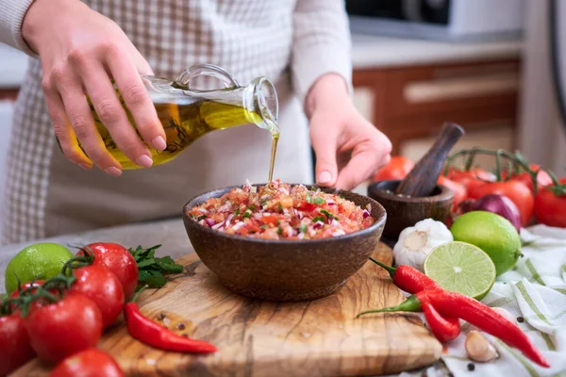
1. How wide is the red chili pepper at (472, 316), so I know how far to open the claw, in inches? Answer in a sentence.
I'd say 0.6 inches.
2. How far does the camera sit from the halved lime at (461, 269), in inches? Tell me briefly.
Approximately 31.6 inches.
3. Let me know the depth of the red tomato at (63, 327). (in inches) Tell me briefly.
Maybe 25.6 inches.
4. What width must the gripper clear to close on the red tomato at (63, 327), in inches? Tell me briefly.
Roughly 2.0 inches.
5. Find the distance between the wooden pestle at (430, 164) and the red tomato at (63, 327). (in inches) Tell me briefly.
Roughly 16.3 inches.
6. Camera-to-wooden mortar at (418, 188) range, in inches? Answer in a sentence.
I'd estimate 36.2 inches.
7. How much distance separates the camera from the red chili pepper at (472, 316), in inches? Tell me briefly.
Estimated at 28.6 inches.
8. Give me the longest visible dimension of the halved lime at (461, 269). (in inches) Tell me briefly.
Best guess, 2.3 inches.
